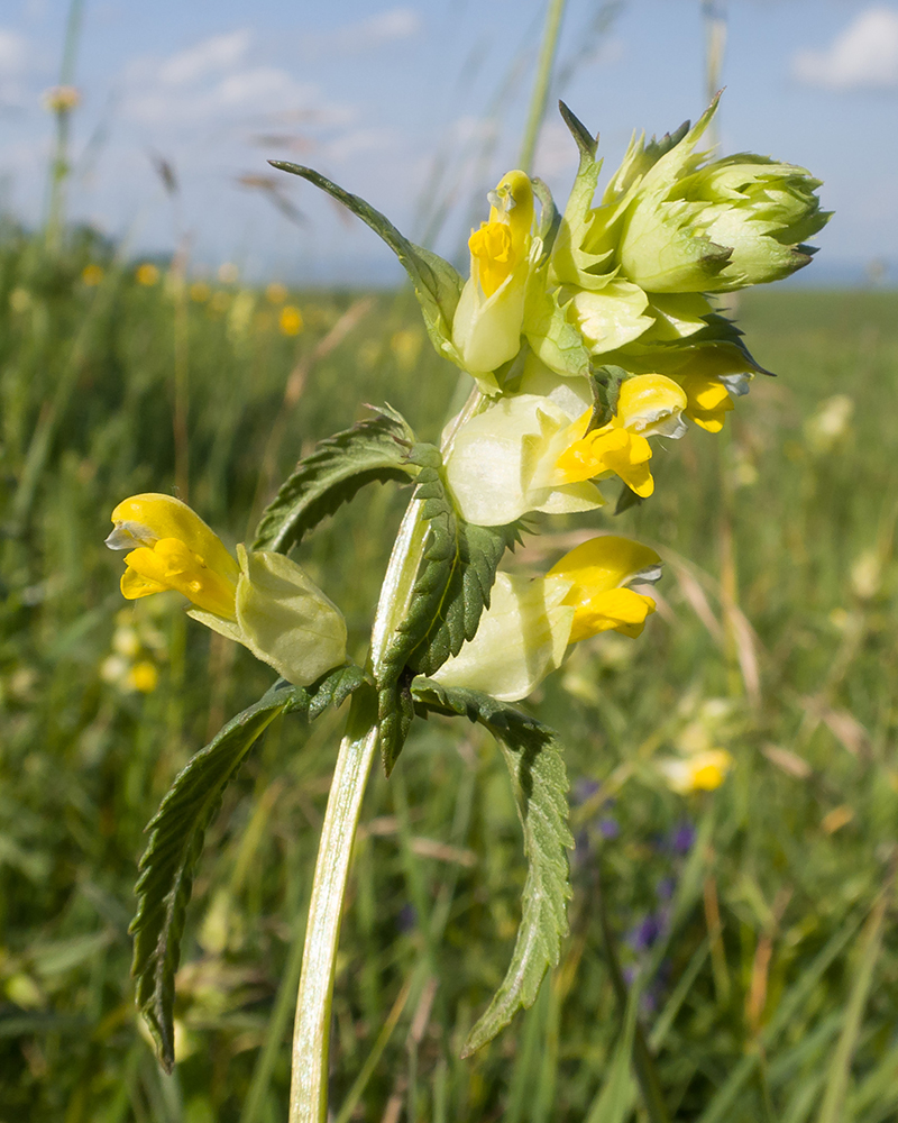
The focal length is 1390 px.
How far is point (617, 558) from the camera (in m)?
0.13
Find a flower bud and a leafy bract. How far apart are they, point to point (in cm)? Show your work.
Flower bud: pixel (716, 220), depth: about 11.7 cm
Leafy bract: pixel (191, 834), depth: about 11.7 cm
Offset in the image plane: about 6.8 cm
Depth offset = 11.7 - 11.7 = 0.0 cm
Straight-line distance = sqrt(offset in the image plane^2 + depth offset^2) = sqrt(6.8^2 + 0.0^2) = 6.8 cm
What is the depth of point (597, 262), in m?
0.12
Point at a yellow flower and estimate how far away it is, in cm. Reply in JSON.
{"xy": [230, 587], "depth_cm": 12.7}
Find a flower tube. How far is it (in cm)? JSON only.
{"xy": [558, 448], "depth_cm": 11.9}
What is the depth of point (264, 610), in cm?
11.8
